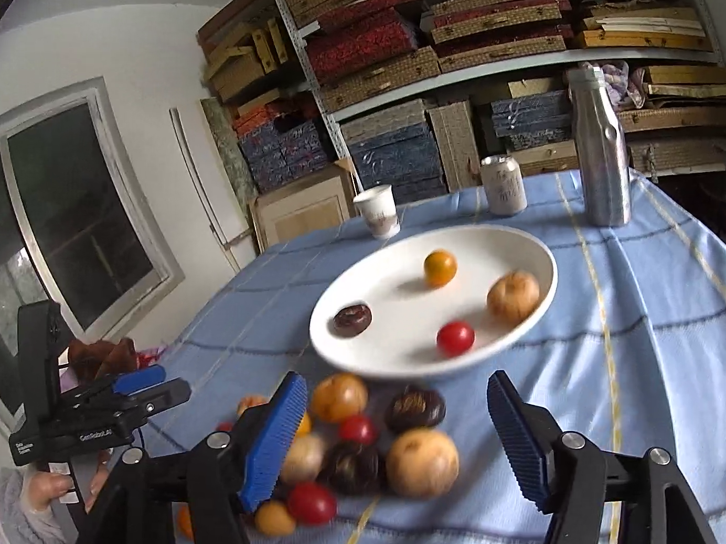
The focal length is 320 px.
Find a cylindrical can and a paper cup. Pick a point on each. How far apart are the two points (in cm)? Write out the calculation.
Cylindrical can: at (504, 185), depth ≈ 46.1 cm
Paper cup: at (377, 211), depth ≈ 55.9 cm
Offset in the image plane ≈ 20.2 cm
Depth offset = 55.9 − 46.1 = 9.8 cm
Total distance = √(offset in the image plane² + depth offset²) = √(20.2² + 9.8²) = 22.5 cm
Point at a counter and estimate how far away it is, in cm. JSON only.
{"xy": [658, 355], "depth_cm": 17.4}
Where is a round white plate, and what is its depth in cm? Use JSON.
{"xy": [533, 250], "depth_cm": 32.1}
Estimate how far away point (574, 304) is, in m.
0.271
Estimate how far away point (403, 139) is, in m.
1.315
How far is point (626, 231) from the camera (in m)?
0.337
